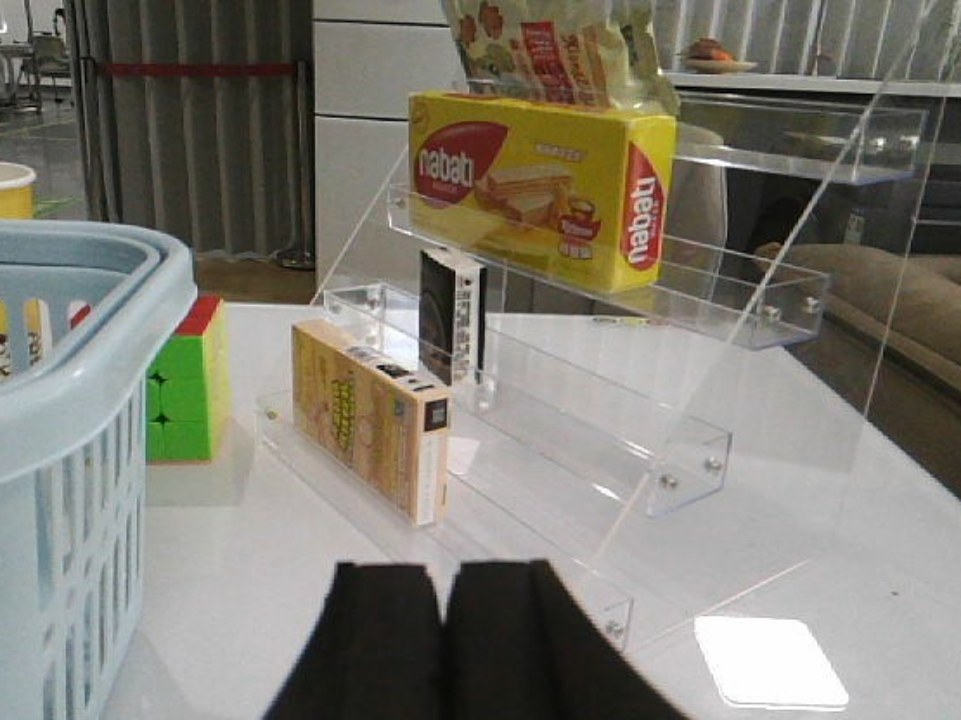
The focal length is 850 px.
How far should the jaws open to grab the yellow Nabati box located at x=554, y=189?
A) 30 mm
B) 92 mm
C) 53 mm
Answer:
B)
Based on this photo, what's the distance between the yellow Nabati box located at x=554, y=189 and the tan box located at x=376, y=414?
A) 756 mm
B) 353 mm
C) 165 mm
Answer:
C)
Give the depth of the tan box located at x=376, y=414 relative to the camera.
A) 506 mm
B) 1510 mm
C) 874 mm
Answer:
A)
